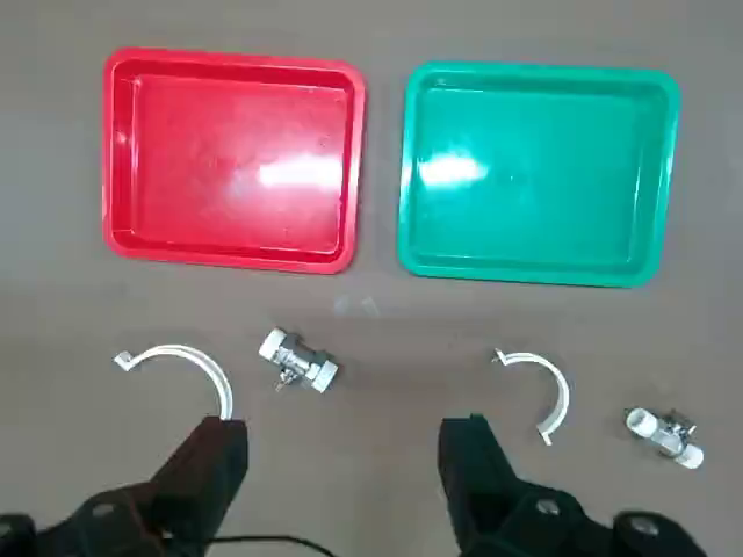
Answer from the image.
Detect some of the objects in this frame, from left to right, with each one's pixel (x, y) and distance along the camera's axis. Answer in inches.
1. white curved plastic clip: [124, 360], 24.2 in
2. red plastic tray: [249, 161], 23.2 in
3. metal valve fitting: [295, 360], 22.7 in
4. green plastic tray: [520, 173], 22.8 in
5. white curved plastic clip: [555, 419], 23.7 in

